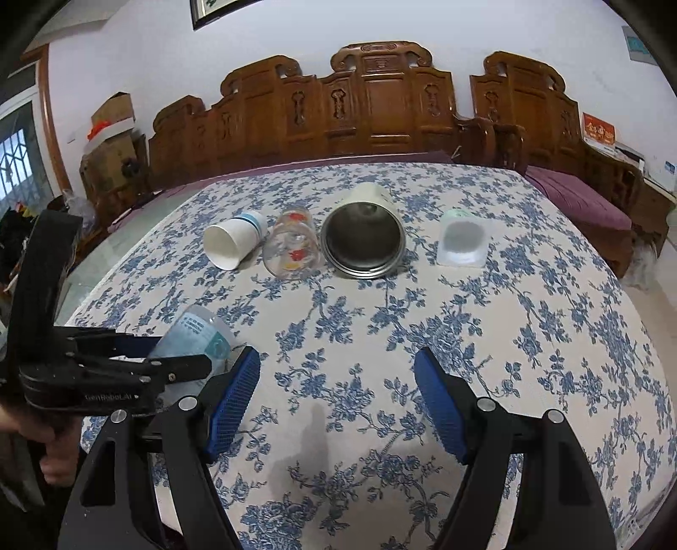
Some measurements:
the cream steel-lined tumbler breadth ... 9.1 centimeters
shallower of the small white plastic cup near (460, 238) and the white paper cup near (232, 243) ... The small white plastic cup
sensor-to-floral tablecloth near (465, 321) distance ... 22.9 centimeters
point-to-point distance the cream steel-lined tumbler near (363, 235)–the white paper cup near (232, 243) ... 17.3 centimeters
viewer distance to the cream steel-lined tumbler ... 29.8 centimeters
